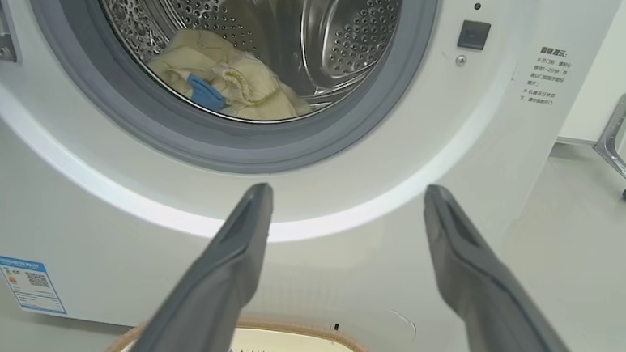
Query: If I drew a straight line from the steel drum at (355, 10) to point (590, 297), how long would it be? (in centimetres) No need to be exact.
Result: About 66 cm.
Query: Is the steel drum at (355, 10) further away from the camera than point (469, 69)? Reply YES or NO.
Result: YES
Query: Point (469, 69) from point (68, 337), distance? (in centimetres) No need to be exact.
Result: It comes to 60 cm.
